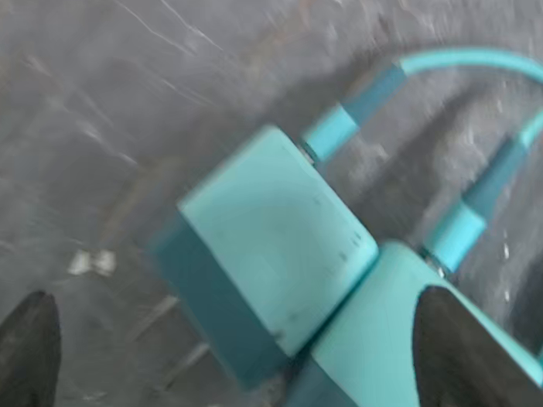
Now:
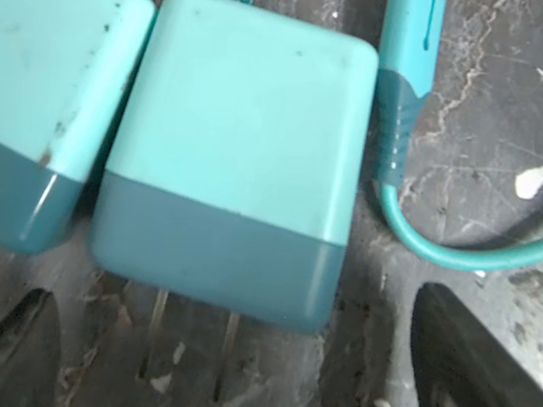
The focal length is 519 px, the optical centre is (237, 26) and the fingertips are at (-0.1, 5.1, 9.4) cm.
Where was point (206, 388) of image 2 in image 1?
out of view
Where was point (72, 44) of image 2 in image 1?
[316, 258]
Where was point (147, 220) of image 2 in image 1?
[325, 406]
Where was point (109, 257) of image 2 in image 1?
out of view
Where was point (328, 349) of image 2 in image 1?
out of view
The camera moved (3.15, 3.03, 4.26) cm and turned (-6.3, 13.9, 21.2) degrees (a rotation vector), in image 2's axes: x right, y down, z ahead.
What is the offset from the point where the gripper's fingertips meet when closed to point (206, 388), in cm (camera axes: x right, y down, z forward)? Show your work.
Match in image 1: out of view, so can't triangulate
Depth ≈ 10.0 cm
Right of the camera ≈ -0.6 cm
Down from the camera ≈ 6.5 cm
Offset = (right, down, depth) − fingertips = (-0.6, 6.5, 10.0) − (-0.1, 5.1, 9.4) = (-0.5, 1.4, 0.6) cm
Between the fingers? maybe
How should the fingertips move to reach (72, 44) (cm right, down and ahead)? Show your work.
Match in image 1: (316, 258)
Lens distortion: small
Corrected for the turn = (316, 258) rotated by (6.3, -13.9, -21.2) degrees = (255, 170)
Shift in x = 255 − 72 = 183 px
Pixels from centre = 255 − 237 = 18 px
Depth = (focal length × move right − pixels from centre × move ahead) ÷ shift = (519 × 3.15 − 18 × 4.26) ÷ 183 = (1634.85 − 76.68) ÷ 183 = 1558.17 ÷ 183 = 8.5 cm
Right of the camera = (x − centre x) × depth ÷ focal length = (72 − 237) × 8.5 ÷ 519 = -2.7 cm
Down from the camera = (y − centre y) × depth ÷ focal length = (44 − 26) × 8.5 ÷ 519 = 0.3 cm
Offset = (right, down, depth) − fingertips = (-2.7, 0.3, 8.5) − (-0.1, 5.1, 9.4) = (-2.6, -4.8, -0.9) cm
Between the fingers? no
